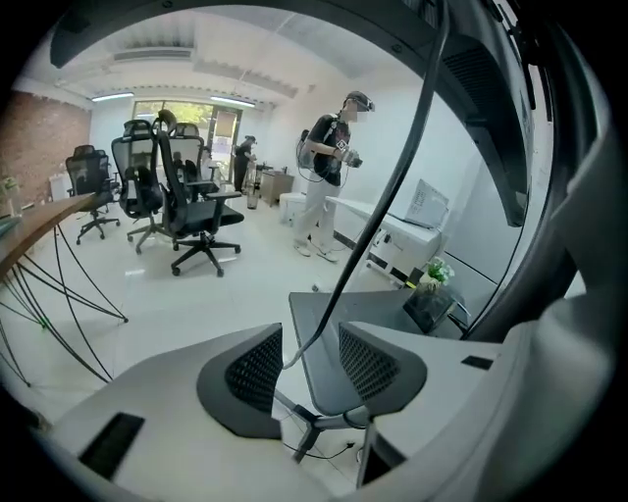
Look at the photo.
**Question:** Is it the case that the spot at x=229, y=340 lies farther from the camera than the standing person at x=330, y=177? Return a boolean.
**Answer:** false

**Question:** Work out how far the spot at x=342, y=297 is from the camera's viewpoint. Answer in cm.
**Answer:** 34.6 cm

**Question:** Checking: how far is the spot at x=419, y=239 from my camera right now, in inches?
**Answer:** 20.2 in

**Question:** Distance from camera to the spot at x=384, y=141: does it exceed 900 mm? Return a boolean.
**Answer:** true

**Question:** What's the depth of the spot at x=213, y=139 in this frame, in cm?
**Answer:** 363.2 cm

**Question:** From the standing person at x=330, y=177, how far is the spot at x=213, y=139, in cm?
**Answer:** 496.1 cm

